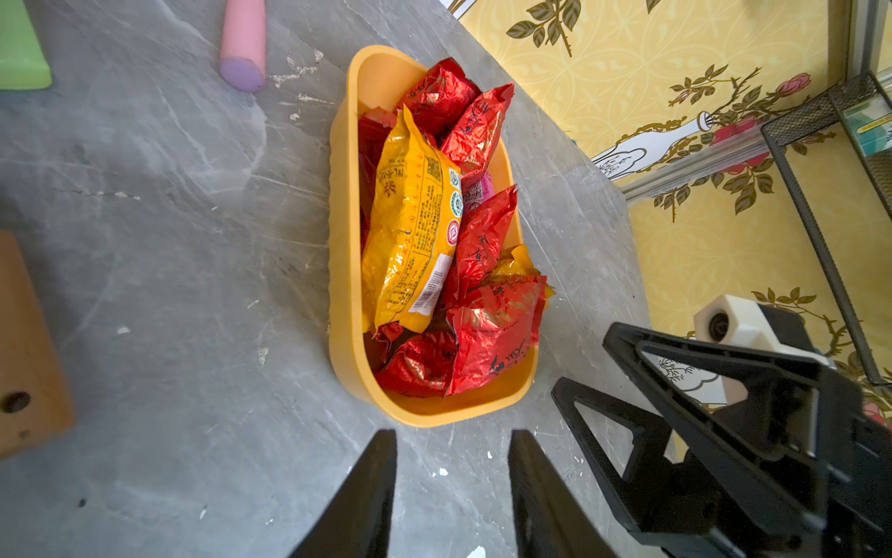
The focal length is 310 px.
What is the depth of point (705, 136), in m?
0.68
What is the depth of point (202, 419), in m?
0.16
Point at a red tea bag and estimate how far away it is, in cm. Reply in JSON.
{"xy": [472, 140], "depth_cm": 23.7}
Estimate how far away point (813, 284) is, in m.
0.57
